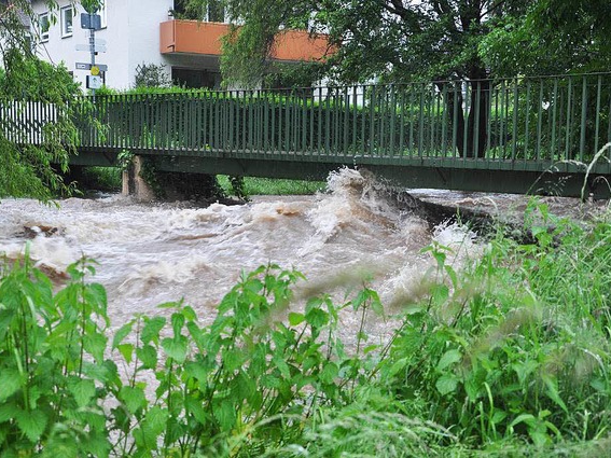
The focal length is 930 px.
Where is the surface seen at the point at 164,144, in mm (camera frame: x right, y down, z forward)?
(-2629, -1566, 17312)

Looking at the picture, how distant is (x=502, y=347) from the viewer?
3.52 metres

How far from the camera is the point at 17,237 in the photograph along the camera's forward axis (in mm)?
11984

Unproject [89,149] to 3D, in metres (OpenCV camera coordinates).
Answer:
(-4.39, -1.63, 18.94)

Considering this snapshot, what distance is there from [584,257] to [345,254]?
18.6 feet

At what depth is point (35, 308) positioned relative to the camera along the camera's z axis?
2.83m

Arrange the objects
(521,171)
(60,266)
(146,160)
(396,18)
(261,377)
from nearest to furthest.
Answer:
(261,377) → (60,266) → (521,171) → (146,160) → (396,18)

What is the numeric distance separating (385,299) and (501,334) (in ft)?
11.5

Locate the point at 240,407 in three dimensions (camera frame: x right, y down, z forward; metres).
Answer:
(-0.24, 0.67, 3.48)

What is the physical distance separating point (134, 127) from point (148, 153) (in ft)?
2.77

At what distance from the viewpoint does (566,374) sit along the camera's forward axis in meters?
3.54

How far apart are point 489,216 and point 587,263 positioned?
945 centimetres

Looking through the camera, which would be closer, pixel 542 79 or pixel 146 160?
pixel 542 79

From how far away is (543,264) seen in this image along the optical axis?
480cm

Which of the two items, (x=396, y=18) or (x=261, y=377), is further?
(x=396, y=18)

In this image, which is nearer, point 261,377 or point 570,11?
point 261,377

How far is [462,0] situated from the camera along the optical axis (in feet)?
68.5

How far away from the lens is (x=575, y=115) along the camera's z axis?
41.1 feet

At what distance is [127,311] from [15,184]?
12.0 feet

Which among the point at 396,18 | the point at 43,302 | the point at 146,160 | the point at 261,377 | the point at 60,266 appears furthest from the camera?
the point at 396,18

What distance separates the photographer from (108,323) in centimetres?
306

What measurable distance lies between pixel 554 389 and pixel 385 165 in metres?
10.0

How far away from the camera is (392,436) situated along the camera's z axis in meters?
2.98
